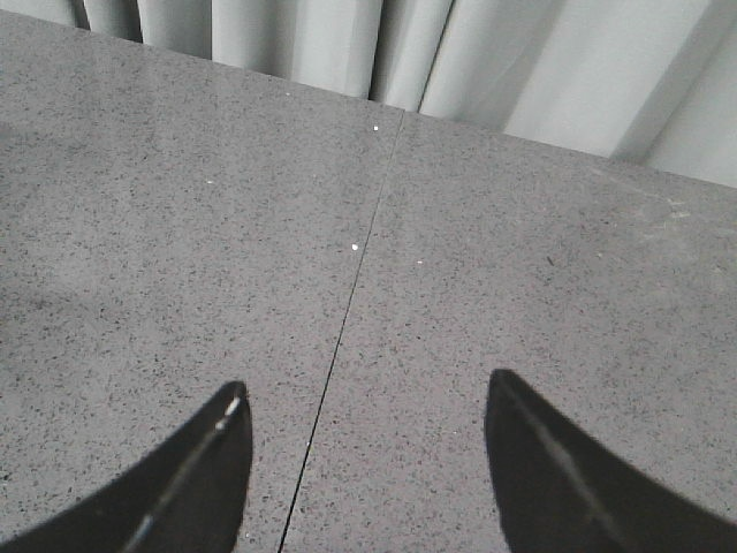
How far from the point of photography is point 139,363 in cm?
39.2

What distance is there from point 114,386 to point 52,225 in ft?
0.542

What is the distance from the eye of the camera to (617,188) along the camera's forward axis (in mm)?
616

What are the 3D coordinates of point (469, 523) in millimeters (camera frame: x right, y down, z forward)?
(65, 161, 354)

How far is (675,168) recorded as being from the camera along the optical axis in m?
0.690

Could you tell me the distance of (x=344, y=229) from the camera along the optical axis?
0.511 metres

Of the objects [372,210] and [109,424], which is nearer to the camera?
[109,424]

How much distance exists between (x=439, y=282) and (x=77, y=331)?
0.920 ft

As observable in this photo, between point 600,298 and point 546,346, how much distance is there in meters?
0.083

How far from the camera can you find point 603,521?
65mm

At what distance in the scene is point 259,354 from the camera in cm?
41.1

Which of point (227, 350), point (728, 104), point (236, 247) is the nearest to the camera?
point (227, 350)

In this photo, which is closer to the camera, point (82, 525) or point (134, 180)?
point (82, 525)

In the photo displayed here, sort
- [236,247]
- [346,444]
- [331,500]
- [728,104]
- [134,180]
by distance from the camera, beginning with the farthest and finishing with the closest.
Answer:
[728,104], [134,180], [236,247], [346,444], [331,500]

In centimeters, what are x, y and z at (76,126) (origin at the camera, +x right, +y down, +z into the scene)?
(-27.7, -13.1, 54.9)

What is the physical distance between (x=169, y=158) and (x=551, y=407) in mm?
507

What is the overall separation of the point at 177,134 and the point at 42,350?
26.0cm

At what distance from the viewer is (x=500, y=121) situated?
693 millimetres

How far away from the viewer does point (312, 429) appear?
1.246 ft

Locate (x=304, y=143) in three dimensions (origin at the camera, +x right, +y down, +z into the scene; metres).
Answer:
(-0.062, -0.123, 0.586)

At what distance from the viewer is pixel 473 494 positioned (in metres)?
0.367

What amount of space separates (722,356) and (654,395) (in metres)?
0.087

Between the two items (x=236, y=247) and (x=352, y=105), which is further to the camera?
(x=352, y=105)
